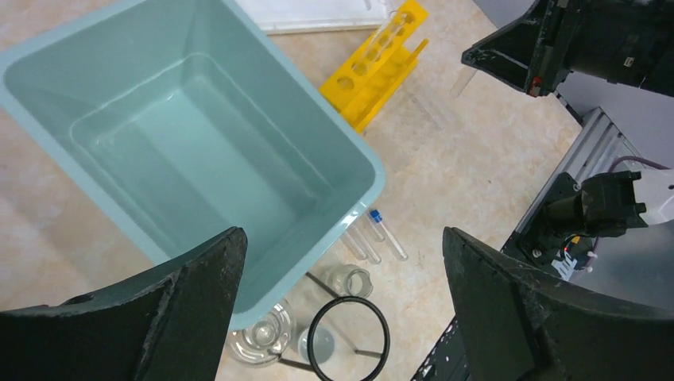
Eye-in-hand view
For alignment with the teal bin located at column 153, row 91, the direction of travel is left.
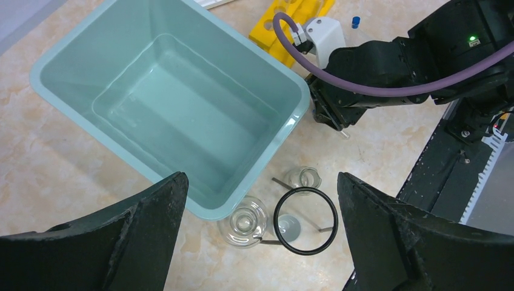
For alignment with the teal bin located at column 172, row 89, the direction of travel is left.
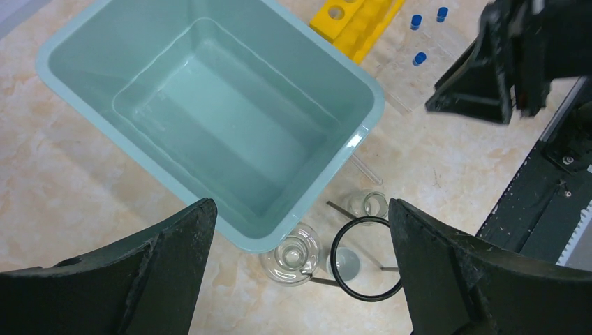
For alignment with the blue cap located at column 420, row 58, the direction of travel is right.
